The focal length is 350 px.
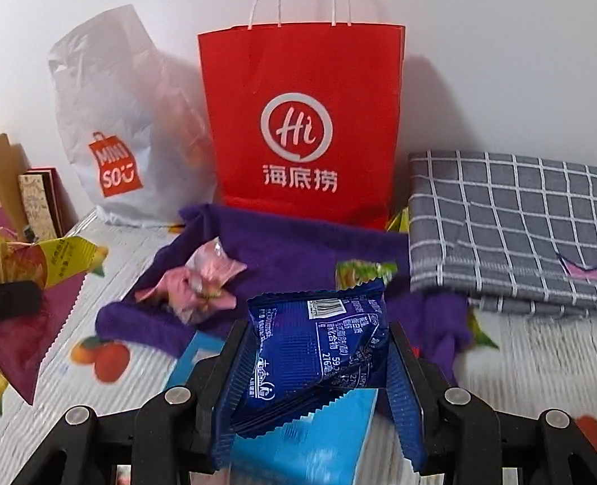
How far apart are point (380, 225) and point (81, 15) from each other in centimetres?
67.4

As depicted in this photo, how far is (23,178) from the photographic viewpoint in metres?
0.71

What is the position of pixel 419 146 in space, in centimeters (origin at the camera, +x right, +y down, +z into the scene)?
(17.8, -14.2, 47.6)

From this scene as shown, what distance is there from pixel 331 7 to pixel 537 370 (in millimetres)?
510

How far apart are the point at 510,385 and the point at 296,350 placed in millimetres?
288

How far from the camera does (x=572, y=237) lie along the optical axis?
0.35 metres

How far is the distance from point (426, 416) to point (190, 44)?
1.874 feet

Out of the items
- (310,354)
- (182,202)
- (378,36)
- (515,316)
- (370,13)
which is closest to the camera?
(310,354)

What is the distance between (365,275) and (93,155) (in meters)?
0.43

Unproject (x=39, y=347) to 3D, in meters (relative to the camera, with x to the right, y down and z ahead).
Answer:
(-0.136, 0.054, 0.137)

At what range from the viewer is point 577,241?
0.35 meters

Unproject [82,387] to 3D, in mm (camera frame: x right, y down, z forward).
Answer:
(-226, 149, 286)

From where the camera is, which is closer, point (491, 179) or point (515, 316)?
point (515, 316)

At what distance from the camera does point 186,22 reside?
44.6 centimetres

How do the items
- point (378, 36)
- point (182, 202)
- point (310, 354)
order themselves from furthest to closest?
point (182, 202) > point (378, 36) > point (310, 354)

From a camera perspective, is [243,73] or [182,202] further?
[182,202]

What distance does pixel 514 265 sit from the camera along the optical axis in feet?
1.07

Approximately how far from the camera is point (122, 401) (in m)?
0.28

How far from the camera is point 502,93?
393 mm

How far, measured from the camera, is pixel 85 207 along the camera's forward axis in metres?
0.76

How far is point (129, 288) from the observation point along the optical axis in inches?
15.79
